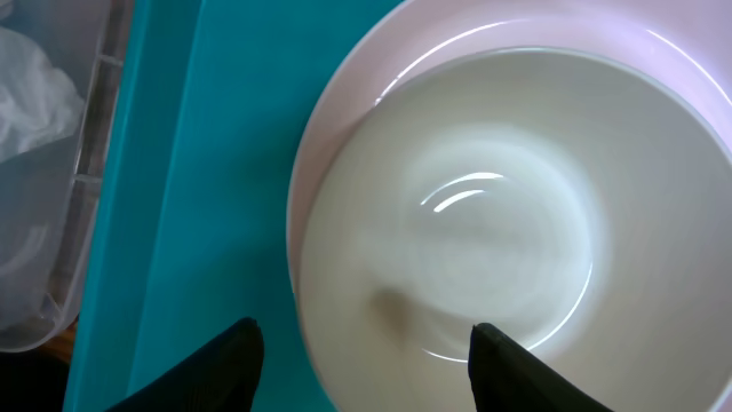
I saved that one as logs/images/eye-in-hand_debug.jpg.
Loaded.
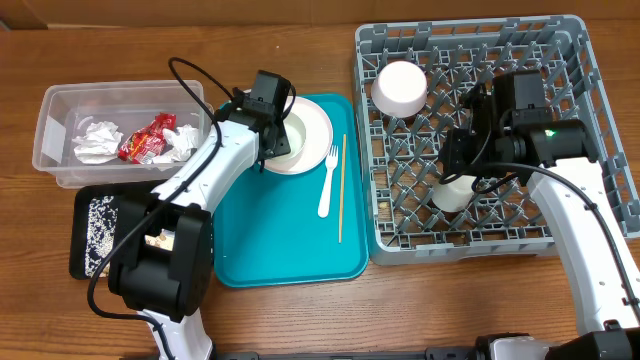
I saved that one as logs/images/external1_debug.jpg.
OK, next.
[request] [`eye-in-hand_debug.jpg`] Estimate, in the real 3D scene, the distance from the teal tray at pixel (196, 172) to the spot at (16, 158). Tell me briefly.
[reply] My estimate is 2.2 inches.
